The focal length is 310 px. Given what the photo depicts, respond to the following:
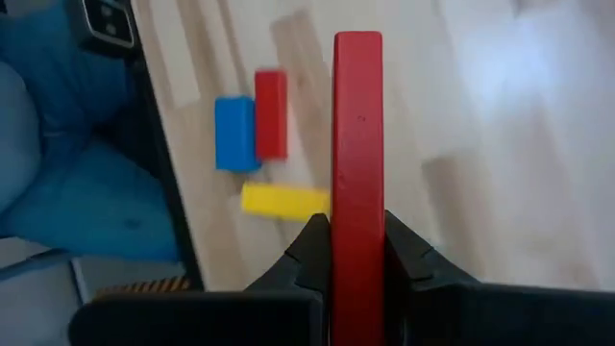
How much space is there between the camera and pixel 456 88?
0.227m

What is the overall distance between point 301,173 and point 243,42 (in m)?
0.131

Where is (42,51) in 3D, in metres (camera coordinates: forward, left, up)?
(0.625, 0.546, 0.249)

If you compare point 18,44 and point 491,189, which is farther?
point 18,44

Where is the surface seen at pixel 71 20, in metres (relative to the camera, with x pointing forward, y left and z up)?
(0.278, 0.217, 0.139)

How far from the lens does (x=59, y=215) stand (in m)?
0.663

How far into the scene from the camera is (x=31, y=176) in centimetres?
62.7

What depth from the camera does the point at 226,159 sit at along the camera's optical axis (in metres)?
0.264

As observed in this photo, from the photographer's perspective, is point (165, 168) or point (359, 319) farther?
point (165, 168)

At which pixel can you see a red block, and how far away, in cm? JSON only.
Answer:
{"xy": [357, 154], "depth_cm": 8.7}

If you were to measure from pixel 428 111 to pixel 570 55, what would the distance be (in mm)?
93

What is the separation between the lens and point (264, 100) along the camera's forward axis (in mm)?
264

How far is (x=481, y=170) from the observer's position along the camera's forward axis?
22.5 cm

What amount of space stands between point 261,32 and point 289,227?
0.176m

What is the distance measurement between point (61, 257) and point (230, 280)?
0.802m

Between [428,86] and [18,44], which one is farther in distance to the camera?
[18,44]

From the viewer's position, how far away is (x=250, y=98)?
26.2 cm

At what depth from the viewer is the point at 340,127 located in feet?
0.291
